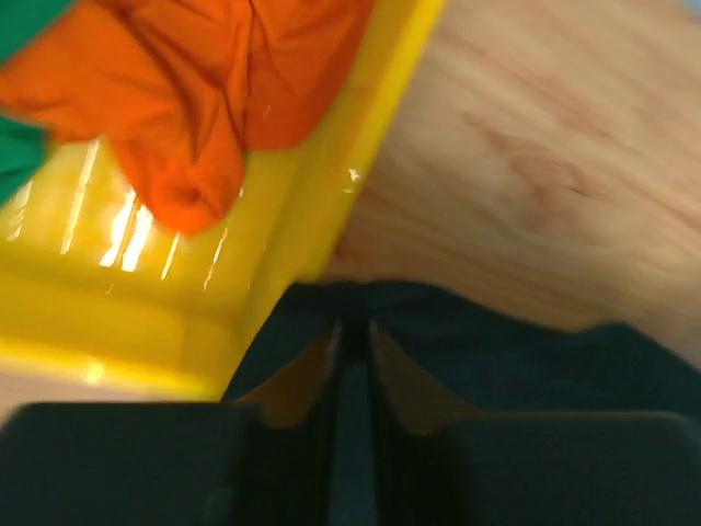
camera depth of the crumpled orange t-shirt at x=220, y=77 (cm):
20
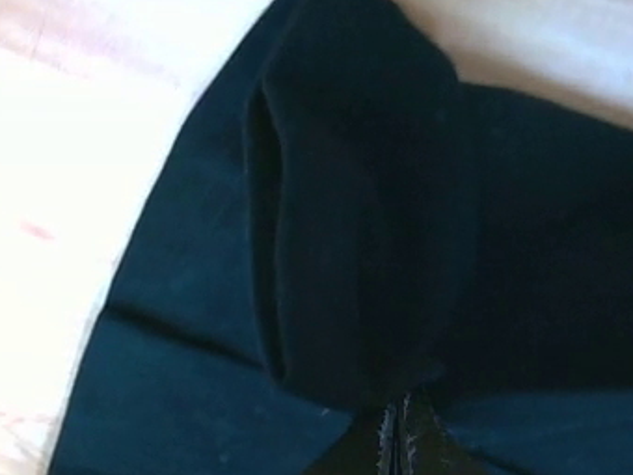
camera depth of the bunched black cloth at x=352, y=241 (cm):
18
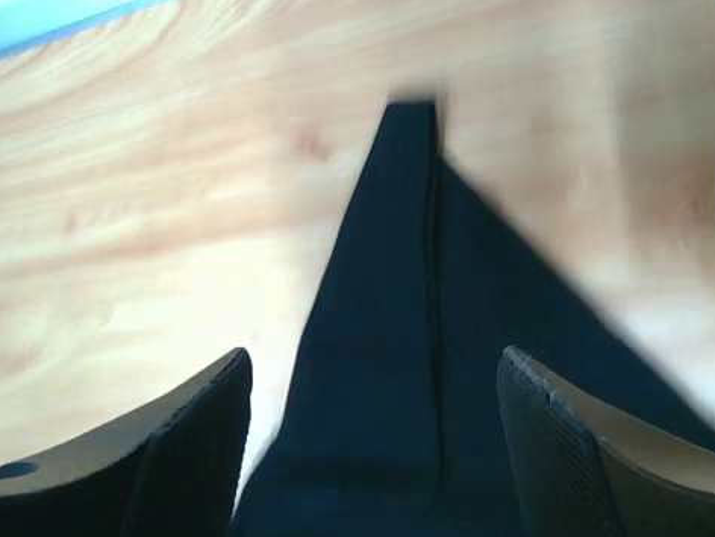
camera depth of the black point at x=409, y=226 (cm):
26
